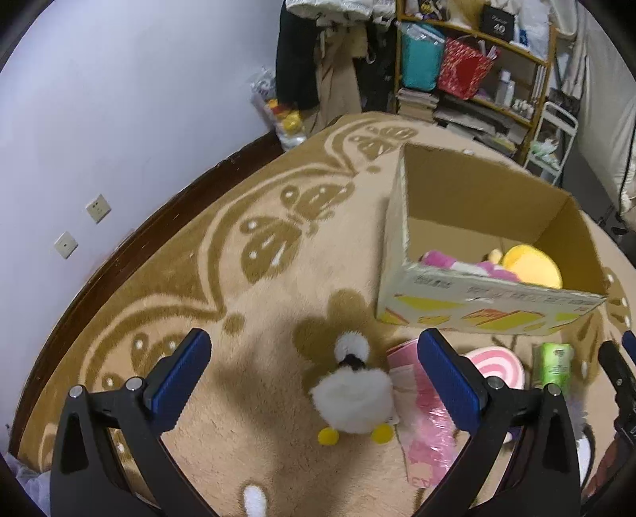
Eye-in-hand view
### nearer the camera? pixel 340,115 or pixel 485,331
pixel 485,331

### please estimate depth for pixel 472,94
around 26.8 inches

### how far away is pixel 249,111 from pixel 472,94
around 40.4 inches

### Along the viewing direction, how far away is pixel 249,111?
around 40.0 inches

